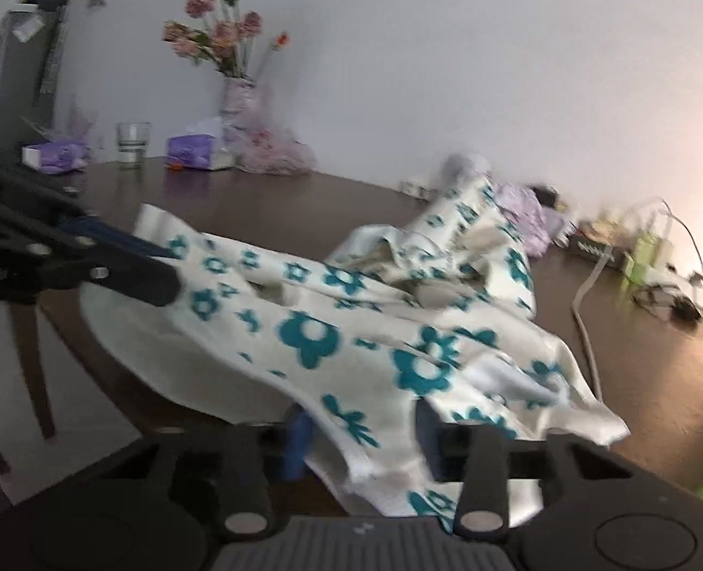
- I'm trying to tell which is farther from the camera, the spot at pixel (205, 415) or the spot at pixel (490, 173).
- the spot at pixel (490, 173)
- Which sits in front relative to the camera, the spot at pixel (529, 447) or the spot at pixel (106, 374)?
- the spot at pixel (529, 447)
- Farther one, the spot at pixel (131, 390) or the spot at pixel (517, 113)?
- the spot at pixel (517, 113)
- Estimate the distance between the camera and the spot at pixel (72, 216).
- 0.157 m
